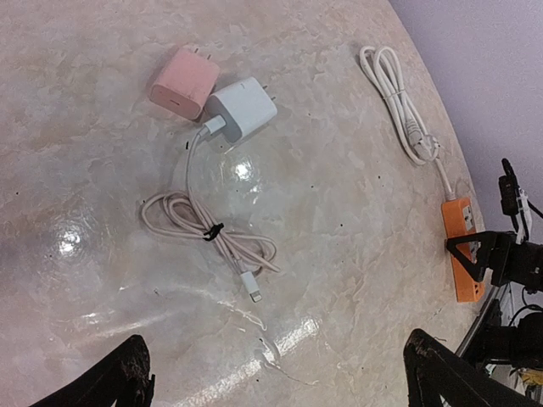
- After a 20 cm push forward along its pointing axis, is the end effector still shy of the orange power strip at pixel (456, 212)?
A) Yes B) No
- A
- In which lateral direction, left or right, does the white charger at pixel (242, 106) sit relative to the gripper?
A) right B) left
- B
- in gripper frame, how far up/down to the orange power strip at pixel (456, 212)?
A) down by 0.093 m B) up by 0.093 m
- A
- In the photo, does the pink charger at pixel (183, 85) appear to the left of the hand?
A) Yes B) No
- A
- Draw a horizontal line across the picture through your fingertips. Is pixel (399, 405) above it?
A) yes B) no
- B
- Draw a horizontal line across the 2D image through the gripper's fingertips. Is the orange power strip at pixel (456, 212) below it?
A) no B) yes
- A
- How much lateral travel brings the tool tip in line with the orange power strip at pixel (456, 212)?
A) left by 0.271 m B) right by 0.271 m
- B
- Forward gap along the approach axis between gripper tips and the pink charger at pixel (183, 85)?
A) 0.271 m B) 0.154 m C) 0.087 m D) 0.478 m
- B
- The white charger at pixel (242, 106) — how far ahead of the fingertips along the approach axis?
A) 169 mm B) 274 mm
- A
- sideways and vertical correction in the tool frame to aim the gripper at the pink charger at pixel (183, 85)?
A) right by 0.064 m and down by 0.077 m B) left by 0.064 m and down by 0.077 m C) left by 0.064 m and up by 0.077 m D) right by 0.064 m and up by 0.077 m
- C
